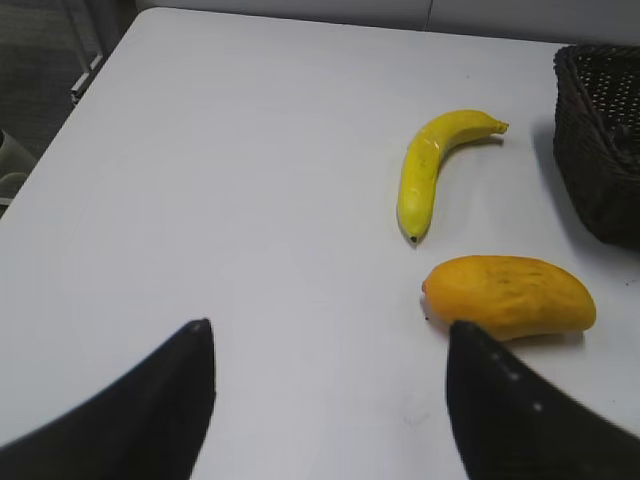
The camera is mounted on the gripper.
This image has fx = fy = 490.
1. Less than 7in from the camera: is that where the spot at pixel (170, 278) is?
no
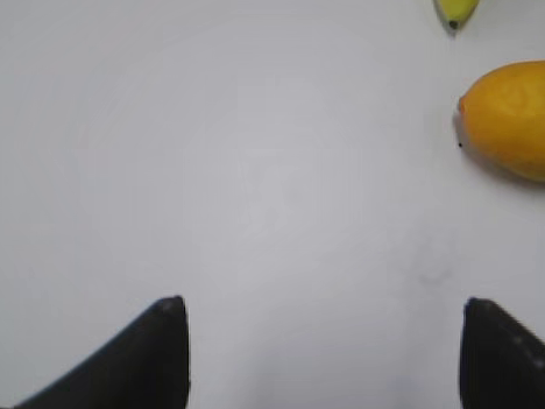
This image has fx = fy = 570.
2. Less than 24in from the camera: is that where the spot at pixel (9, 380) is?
yes
